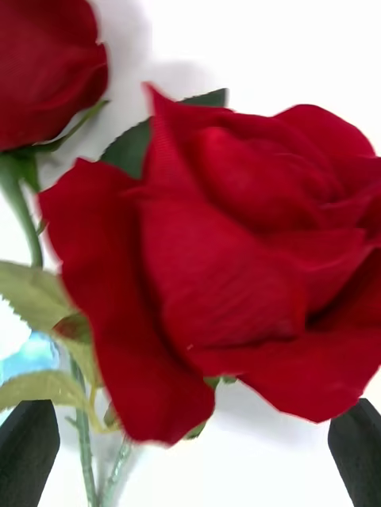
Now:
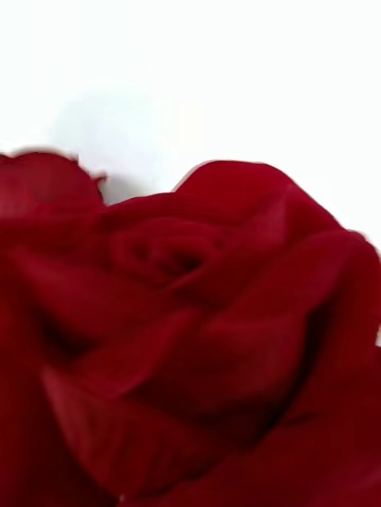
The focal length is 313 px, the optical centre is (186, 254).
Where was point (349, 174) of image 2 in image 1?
out of view
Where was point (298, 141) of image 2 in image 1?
out of view
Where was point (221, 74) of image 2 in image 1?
out of view
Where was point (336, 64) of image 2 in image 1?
out of view
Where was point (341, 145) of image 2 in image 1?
out of view
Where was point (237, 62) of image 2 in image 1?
out of view
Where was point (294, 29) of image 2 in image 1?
out of view
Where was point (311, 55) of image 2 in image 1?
out of view
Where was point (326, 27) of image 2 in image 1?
out of view
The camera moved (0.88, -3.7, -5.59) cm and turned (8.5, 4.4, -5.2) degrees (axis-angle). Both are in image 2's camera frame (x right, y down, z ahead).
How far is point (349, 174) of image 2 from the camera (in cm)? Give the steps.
Same point in image 1: out of view, so can't triangulate
Estimated depth ≈ 13.8 cm
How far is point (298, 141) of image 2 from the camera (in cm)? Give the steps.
Same point in image 1: out of view, so can't triangulate
Estimated depth ≈ 14.2 cm
